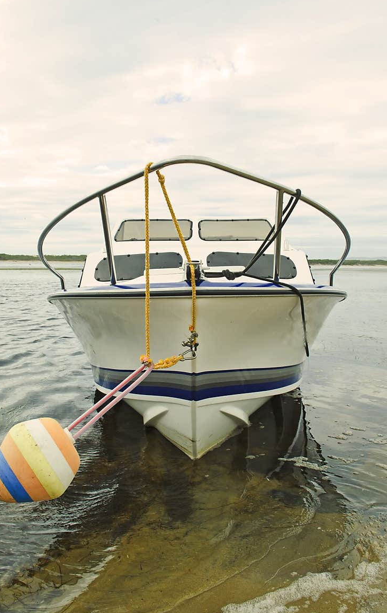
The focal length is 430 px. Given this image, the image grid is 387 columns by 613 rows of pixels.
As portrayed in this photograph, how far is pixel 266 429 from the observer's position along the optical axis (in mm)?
5289

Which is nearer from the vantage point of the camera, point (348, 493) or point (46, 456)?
point (46, 456)

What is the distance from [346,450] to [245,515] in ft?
5.65

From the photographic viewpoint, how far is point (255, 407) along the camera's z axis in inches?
197

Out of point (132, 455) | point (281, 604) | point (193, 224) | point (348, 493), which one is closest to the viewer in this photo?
point (281, 604)

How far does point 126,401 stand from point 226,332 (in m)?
1.63

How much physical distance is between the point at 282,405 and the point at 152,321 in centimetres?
300

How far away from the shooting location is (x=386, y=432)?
5.00 m

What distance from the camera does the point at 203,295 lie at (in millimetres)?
3739

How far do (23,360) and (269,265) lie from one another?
537 centimetres

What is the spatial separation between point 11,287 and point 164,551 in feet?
87.8

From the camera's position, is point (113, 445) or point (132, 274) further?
point (132, 274)

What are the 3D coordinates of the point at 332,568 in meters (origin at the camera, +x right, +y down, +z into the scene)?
(0.87, 1.64, 2.69)

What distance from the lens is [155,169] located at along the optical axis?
3360mm

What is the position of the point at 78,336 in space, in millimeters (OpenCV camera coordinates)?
(-1529, 402, 5667)

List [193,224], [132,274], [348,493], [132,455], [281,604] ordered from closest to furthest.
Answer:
[281,604] → [348,493] → [132,455] → [132,274] → [193,224]

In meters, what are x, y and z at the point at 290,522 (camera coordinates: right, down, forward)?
(0.73, 1.63, 3.23)

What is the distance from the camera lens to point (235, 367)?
437 cm

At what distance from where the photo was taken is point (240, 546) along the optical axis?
295 cm

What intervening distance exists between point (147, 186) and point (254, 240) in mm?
3478

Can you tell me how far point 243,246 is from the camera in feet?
21.0

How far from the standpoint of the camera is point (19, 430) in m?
2.72

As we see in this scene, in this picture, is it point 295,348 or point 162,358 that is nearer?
point 162,358
